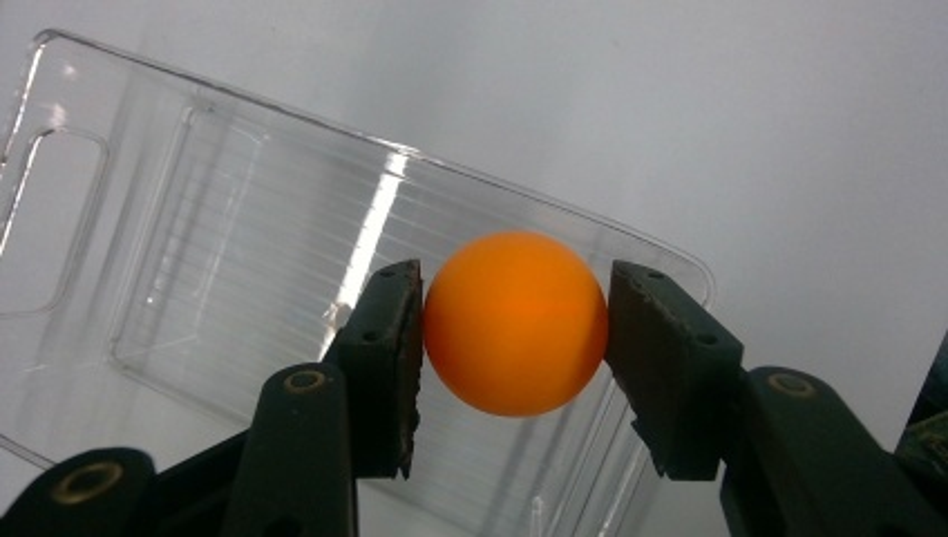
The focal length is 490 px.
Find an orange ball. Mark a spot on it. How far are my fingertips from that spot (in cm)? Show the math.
Where the fingertips would meet: at (515, 301), depth ~ 11.4 cm
Orange ball: at (515, 325), depth ~ 7.8 cm
Ahead = object depth - fingertip depth = 7.8 - 11.4 = -3.6 cm
Right of the fingertips ~ -0.3 cm
Down from the fingertips ~ 0.2 cm
Distance = sqrt(ahead**2 + right**2 + down**2) = sqrt((-3.6)**2 + (-0.3)**2 + 0.2**2) = 3.6 cm
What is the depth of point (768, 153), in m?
0.215
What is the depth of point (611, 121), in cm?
22.5
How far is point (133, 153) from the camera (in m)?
0.263
